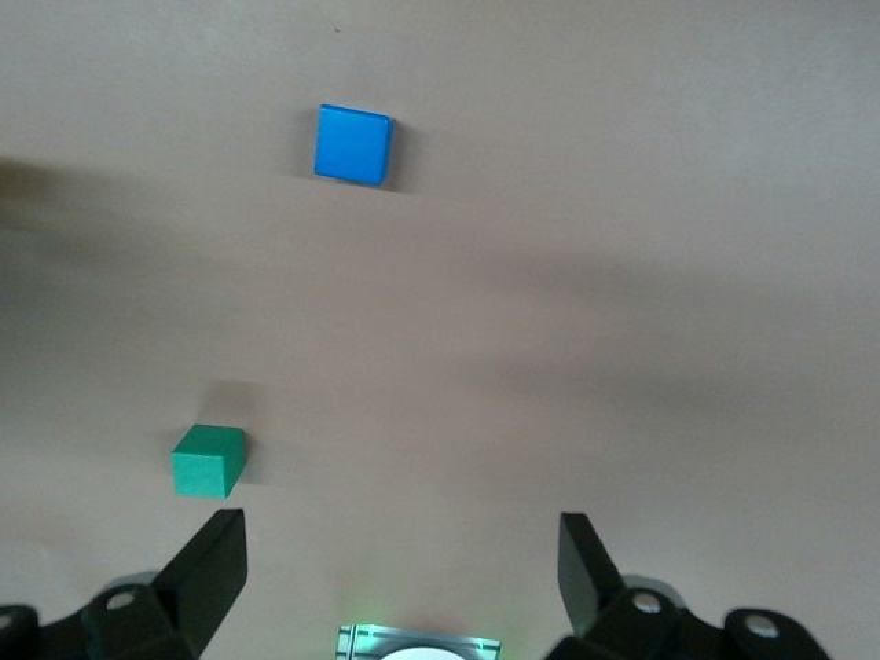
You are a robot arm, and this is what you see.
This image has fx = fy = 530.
Would an arrow drawn from the gripper pointing toward the blue block @ 352,150 aim to the left or right? left
Does dragging the green cube @ 209,454 rightward take it away from the middle of the image? no
Would you agree or disagree with calling it a mistake to say the blue block @ 352,150 is left of the gripper from the camera's view? disagree
What sign is the green cube @ 209,454's horizontal offset from centre if rightward counts as positive, positive or negative? negative
If a loop walks image rows from top to bottom, which of the green cube @ 209,454 or the blue block @ 352,150 does it hit first? the blue block
